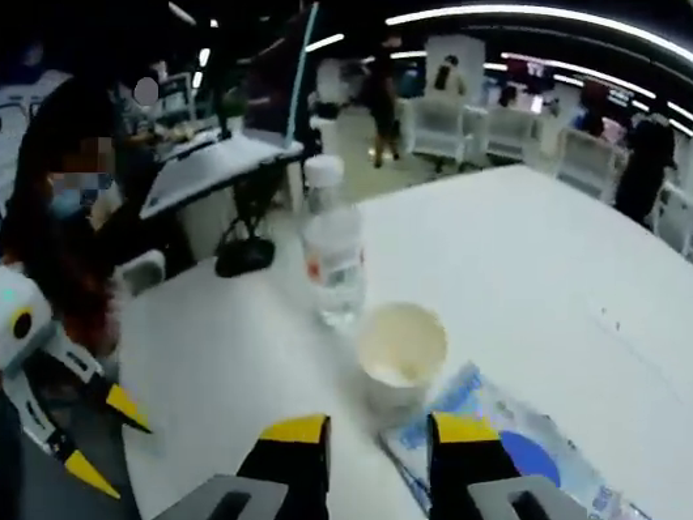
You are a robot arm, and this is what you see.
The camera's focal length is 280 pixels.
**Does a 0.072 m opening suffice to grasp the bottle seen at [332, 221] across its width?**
yep

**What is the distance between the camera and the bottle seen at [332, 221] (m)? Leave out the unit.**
0.219

